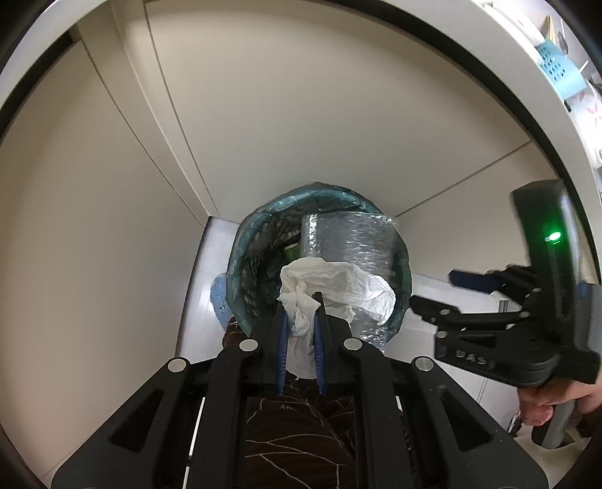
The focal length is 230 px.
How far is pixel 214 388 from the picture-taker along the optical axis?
2.16 inches

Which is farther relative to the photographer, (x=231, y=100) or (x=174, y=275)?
(x=174, y=275)

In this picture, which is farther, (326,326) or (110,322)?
(110,322)

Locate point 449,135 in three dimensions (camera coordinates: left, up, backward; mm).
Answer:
(-158, 119, -186)

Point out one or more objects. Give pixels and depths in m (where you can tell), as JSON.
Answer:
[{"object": "light blue basket", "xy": [556, 64]}, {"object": "crumpled white tissue", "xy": [338, 286], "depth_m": 0.136}]

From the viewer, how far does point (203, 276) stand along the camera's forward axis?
0.750 m

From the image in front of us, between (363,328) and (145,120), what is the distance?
358mm

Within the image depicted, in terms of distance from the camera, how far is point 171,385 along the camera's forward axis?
53 mm

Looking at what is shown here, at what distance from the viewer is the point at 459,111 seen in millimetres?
150

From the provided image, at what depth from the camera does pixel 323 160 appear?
0.315 metres

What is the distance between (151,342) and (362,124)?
610mm

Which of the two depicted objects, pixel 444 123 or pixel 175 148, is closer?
pixel 444 123

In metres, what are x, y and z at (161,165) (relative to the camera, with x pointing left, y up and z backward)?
(0.241, 0.144, -0.337)

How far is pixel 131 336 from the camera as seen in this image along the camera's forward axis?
344 mm

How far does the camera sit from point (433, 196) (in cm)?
31.6

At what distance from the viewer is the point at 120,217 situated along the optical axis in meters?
0.258

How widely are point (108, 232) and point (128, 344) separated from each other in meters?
0.242

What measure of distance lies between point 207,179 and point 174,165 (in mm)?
92
